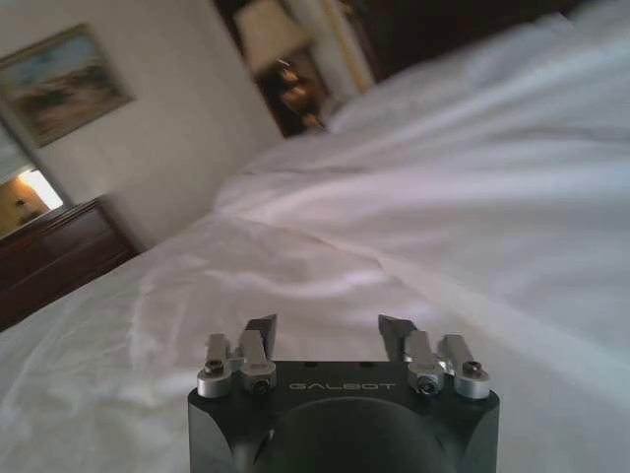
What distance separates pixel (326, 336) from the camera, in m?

0.413 m

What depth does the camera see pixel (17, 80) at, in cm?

271.4 cm

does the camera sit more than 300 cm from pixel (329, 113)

nope

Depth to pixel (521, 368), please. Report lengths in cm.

26.5 cm

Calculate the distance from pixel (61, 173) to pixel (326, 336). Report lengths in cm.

318.9 cm

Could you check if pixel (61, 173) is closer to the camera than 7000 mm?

yep

